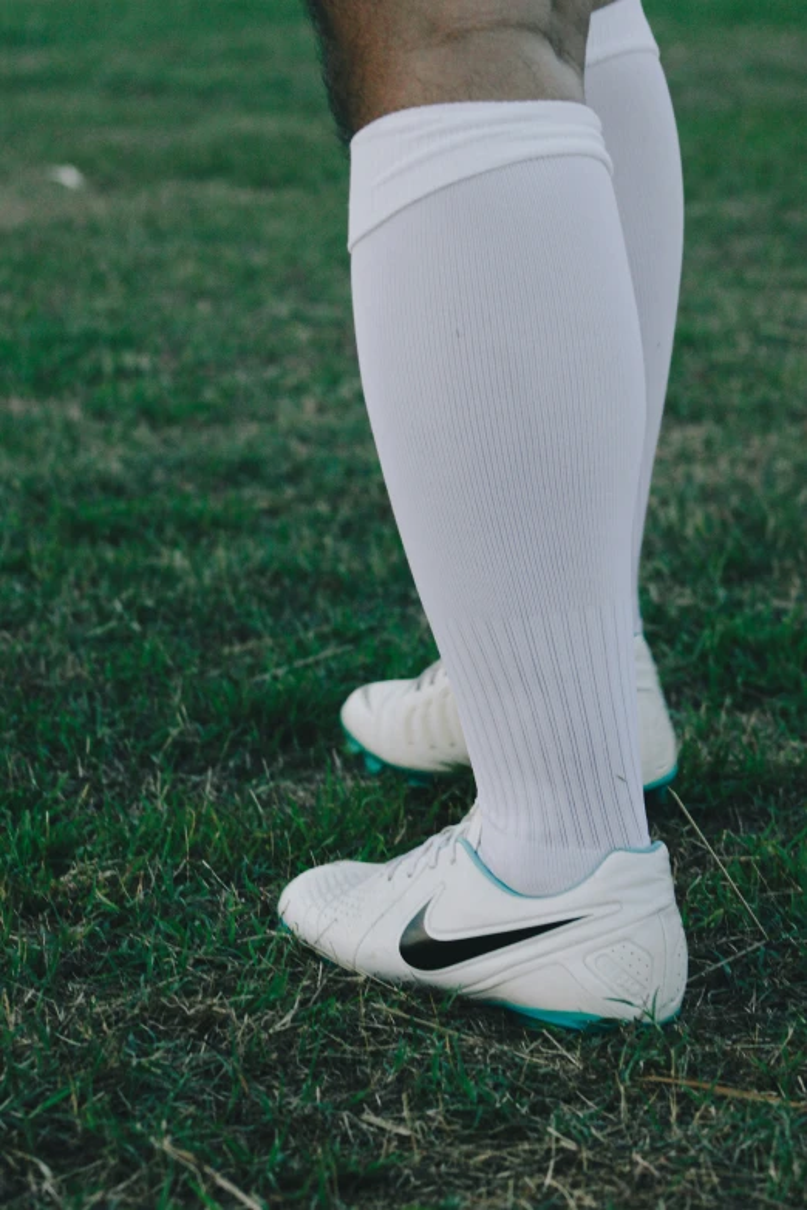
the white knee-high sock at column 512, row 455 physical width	0.128 m
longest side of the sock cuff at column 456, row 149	0.122 m
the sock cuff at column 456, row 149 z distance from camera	1.014 m
